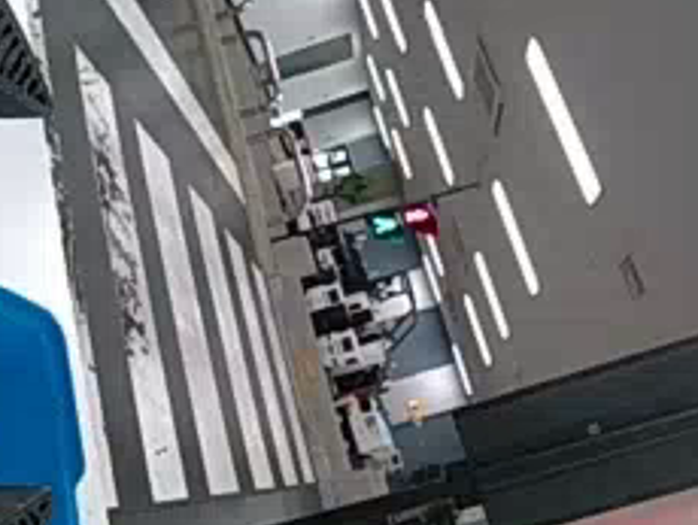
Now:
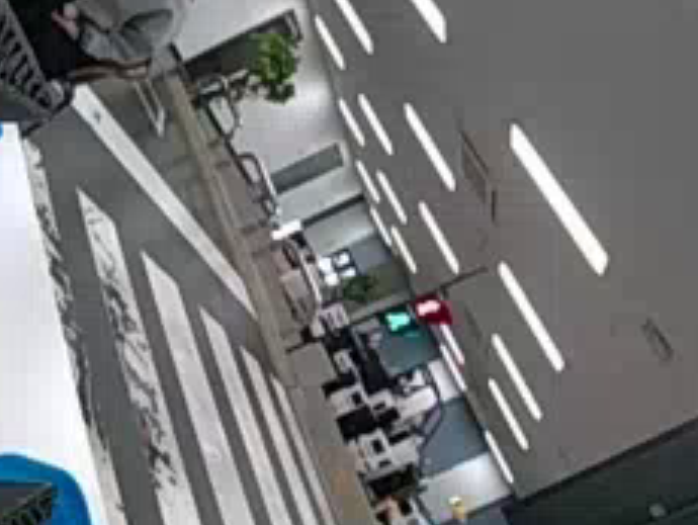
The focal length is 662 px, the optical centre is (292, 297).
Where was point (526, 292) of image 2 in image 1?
[515, 214]
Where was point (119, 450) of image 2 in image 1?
[96, 315]
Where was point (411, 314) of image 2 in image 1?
[398, 220]
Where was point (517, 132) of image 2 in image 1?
[535, 46]
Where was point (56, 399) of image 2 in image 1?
[42, 247]
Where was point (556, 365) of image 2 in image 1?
[532, 289]
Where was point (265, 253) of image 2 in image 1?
[261, 139]
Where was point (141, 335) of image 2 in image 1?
[127, 205]
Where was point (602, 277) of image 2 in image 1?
[591, 207]
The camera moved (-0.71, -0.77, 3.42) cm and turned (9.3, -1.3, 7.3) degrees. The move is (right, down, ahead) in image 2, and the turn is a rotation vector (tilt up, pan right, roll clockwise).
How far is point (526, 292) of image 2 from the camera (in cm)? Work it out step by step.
In image 1: (515, 214)
Lens distortion: small
Corrected for the turn = (515, 214) rotated by (-9.3, 1.3, -7.3) degrees = (524, 293)
Disparity in x = 524 - 526 = -2 px, too small to triangulate
Depth by eye ≈ 655.9 cm
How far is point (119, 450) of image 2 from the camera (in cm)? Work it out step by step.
In image 1: (96, 315)
Lens distortion: small
Corrected for the turn = (96, 315) rotated by (-9.3, 1.3, -7.3) degrees = (119, 448)
Disparity in y = 448 - 450 = -2 px, too small to triangulate
Depth by eye ≈ 253.8 cm
